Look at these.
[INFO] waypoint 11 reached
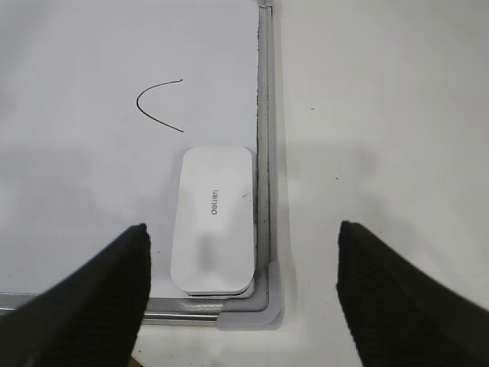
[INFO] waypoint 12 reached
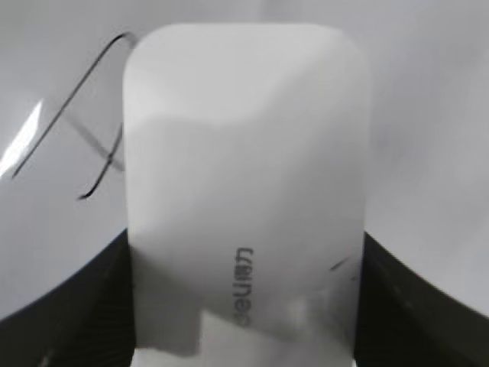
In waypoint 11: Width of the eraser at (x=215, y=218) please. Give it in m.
0.061
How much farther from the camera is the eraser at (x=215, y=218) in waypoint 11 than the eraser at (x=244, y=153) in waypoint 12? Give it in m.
0.199
